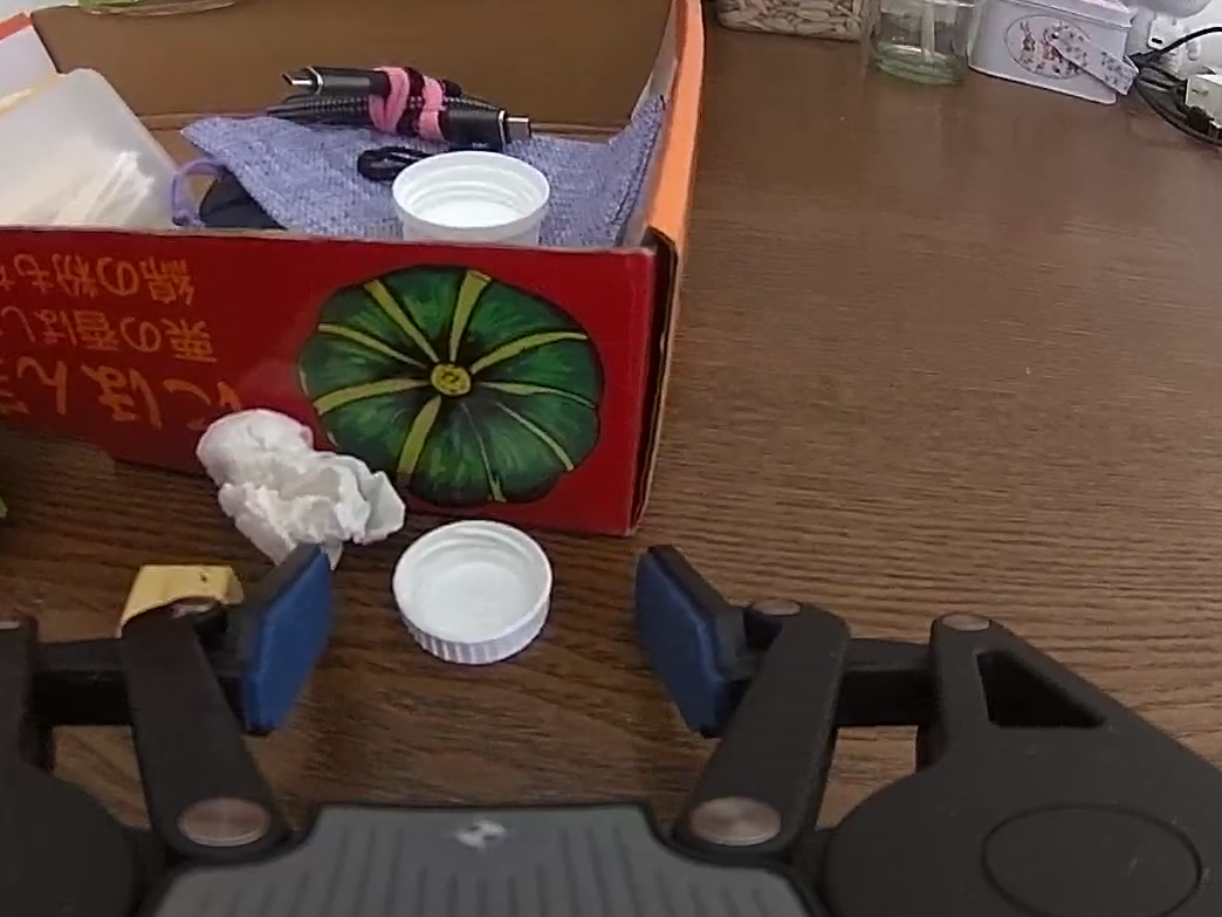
With fingers that open to 1 centimetre, is the white bottle cap seen at (475,590) too wide for the gripper to close around it?
yes
Identify the direction, left or right, in which the crumpled tissue seen at (301,492) must move to be horizontally centred in the picture.
right
In camera-relative terms, what left/right, up/down and forward/back movement carries the white bottle cap seen at (475,590) to the position of the crumpled tissue seen at (301,492)? Measure in cm.
3.5 centimetres to the left, 1.8 centimetres up, 0.5 centimetres forward
